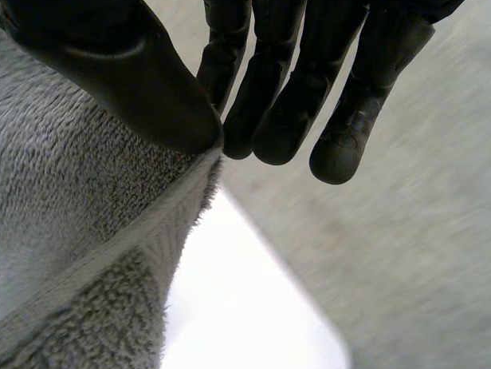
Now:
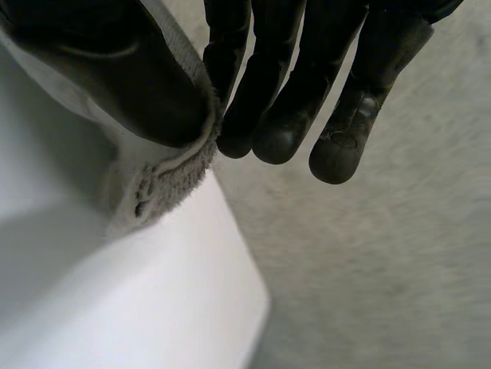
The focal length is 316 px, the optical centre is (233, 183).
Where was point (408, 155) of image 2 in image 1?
[450, 183]
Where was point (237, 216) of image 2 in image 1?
[296, 274]
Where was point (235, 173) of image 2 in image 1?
[283, 234]
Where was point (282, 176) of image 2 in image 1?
[328, 228]
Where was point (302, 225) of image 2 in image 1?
[361, 272]
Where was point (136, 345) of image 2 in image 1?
out of view
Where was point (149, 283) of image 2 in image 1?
out of view
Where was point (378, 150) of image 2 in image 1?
[416, 185]
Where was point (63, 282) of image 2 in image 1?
out of view
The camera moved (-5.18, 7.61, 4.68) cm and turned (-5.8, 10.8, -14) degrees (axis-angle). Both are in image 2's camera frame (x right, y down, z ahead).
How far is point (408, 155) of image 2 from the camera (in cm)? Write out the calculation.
Match in image 1: (450, 183)
Lens distortion: small
Corrected for the turn = (450, 183) rotated by (5.8, -10.8, 14) degrees = (370, 193)
Parallax in x = 370 - 408 = -38 px
Pixels from centre = 370 - 233 = 137 px
Depth = (focal length * move right - pixels from centre * move ahead) / parallax = (316 * (-5.18) - 137 * 4.68) / (-38) = (-1636.88 - 641.16) / (-38) = -2278.04 / (-38) = 59.9 cm
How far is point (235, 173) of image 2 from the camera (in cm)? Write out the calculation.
Match in image 1: (283, 234)
Lens distortion: small
Corrected for the turn = (283, 234) rotated by (5.8, -10.8, 14) degrees = (214, 205)
Parallax in y = 205 - 173 = 32 px
Pixels from centre = 205 - 183 = 22 px
Depth = (focal length * move down - pixels from centre * move ahead) / parallax = (316 * 7.61 - 22 * 4.68) / 32 = (2404.76 - 102.96) / 32 = 2301.8 / 32 = 71.9 cm
